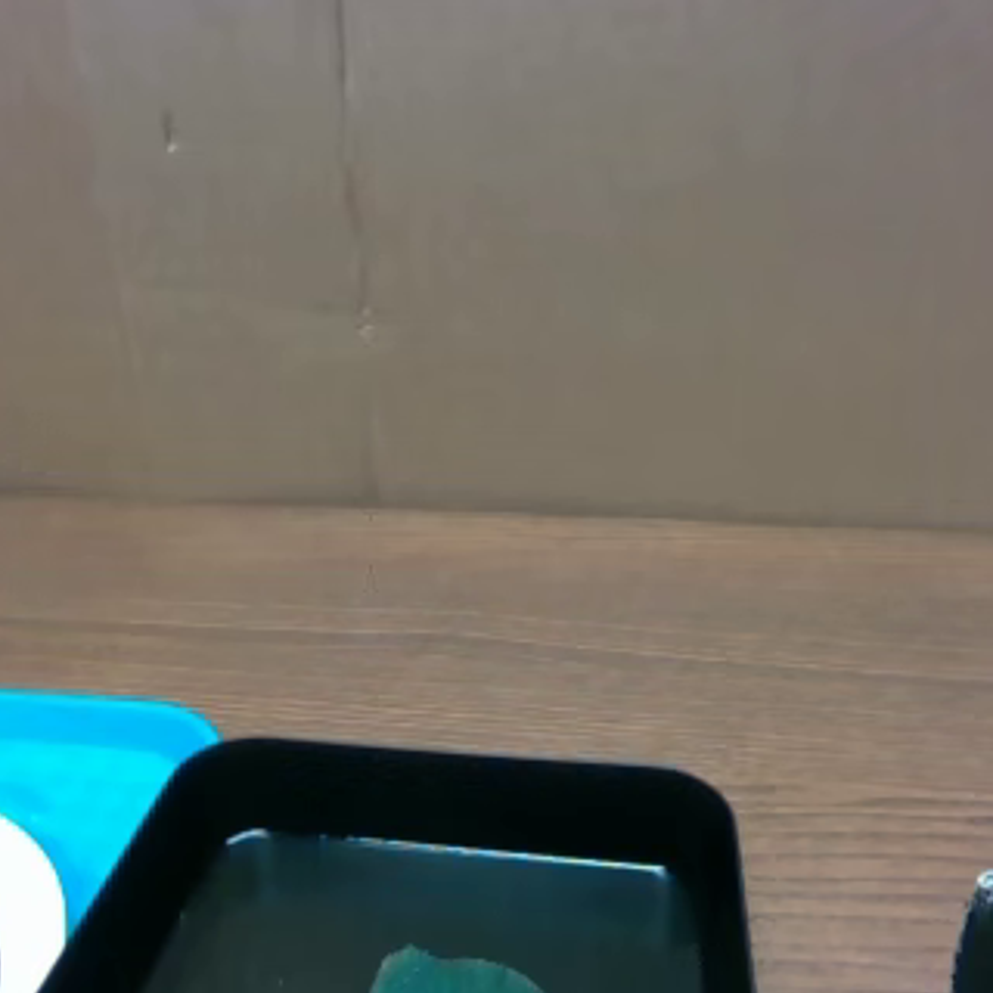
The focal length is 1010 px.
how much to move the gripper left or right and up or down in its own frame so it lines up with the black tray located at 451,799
left 0.008 m; down 0.151 m
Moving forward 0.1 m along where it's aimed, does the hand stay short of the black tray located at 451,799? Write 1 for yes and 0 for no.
1
